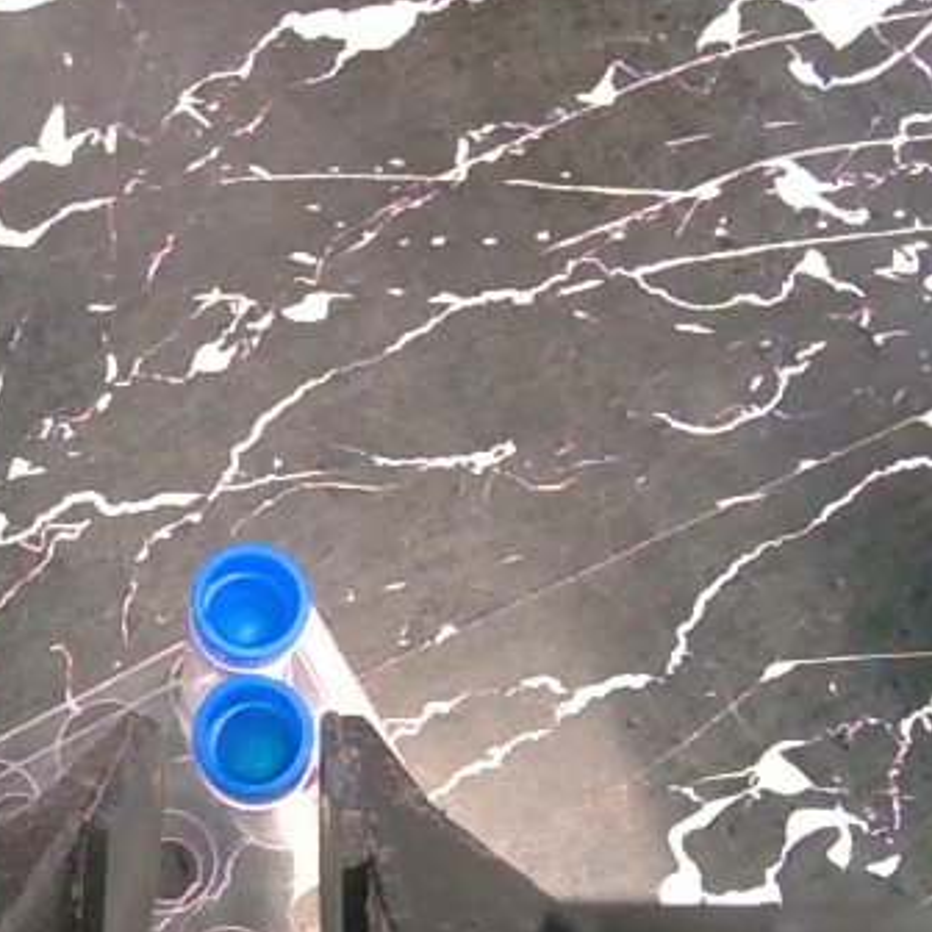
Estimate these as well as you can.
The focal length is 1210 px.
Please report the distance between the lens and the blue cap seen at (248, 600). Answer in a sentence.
I'd say 0.131m.

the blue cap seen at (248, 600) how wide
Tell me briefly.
Close to 0.013m.

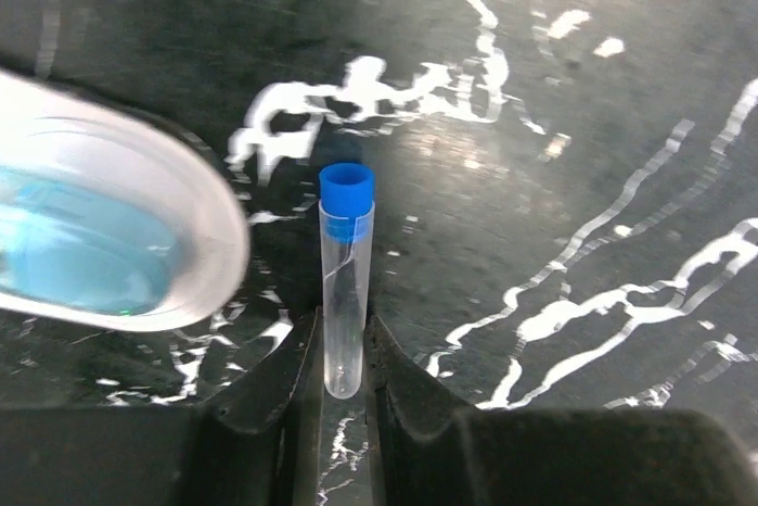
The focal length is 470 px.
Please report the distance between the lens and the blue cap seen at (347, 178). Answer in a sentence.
I'd say 0.107m.

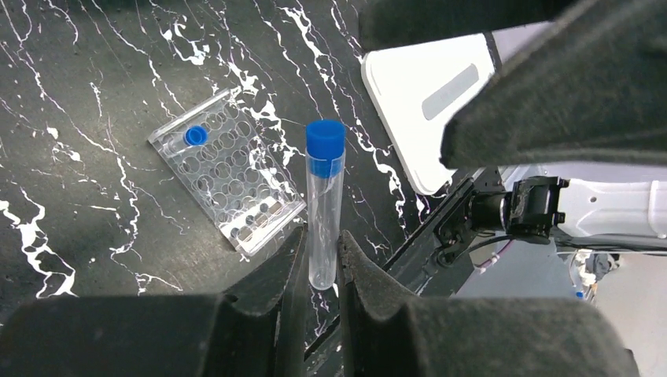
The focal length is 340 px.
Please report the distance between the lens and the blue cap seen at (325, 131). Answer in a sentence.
I'd say 0.107m.

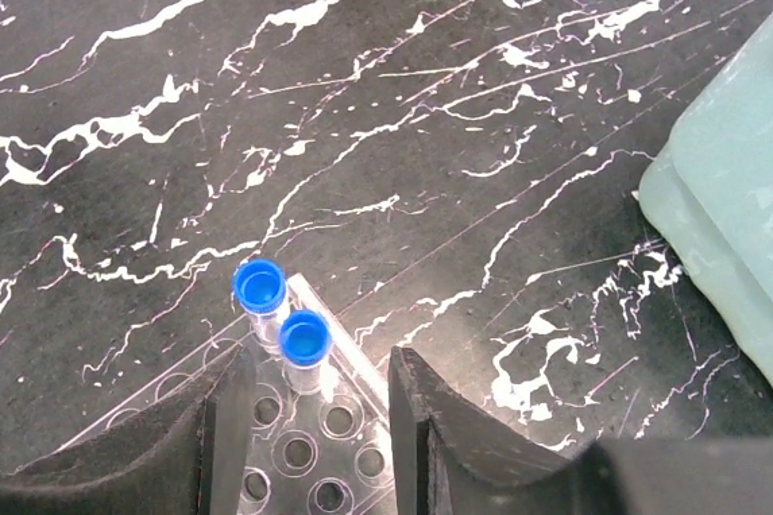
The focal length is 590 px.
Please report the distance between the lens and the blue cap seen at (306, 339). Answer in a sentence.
I'd say 0.152m.

